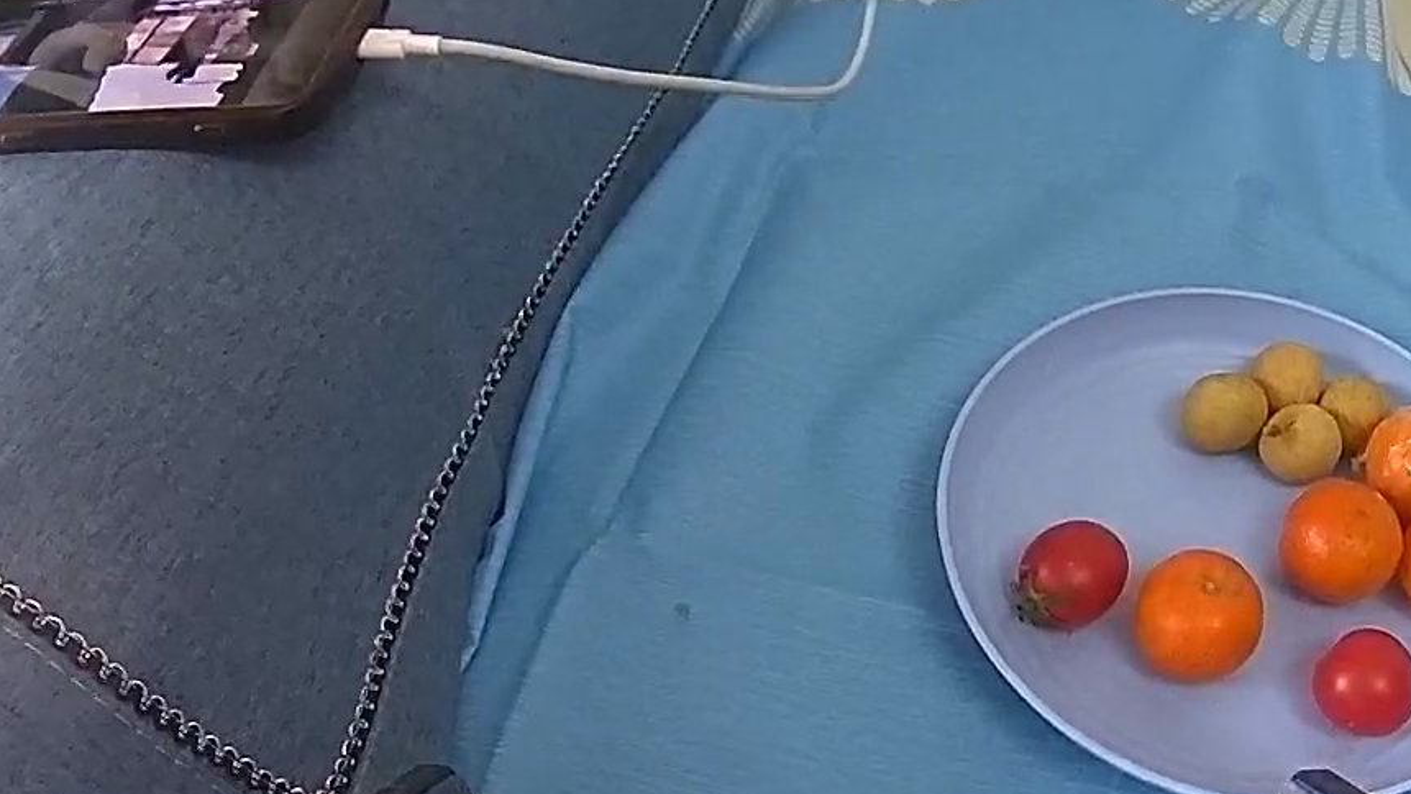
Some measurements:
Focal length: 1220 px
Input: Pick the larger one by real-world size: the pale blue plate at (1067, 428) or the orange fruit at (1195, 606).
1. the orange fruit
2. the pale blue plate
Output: 2
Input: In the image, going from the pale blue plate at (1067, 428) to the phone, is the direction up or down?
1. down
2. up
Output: 2
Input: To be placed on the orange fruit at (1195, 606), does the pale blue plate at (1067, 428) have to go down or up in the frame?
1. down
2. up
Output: 1
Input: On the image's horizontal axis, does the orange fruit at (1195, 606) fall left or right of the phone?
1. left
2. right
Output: 2
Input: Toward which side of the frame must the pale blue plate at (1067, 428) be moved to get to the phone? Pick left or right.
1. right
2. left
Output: 2
